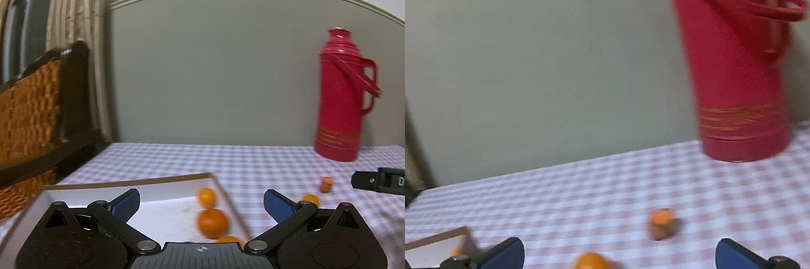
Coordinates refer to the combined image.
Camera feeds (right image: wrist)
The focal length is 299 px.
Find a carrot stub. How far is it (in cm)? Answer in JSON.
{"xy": [662, 224], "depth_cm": 28.3}
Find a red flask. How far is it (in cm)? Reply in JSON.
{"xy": [736, 52], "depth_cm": 33.6}
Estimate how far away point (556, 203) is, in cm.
42.7
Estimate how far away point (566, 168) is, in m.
0.550
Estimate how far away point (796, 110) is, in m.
0.484
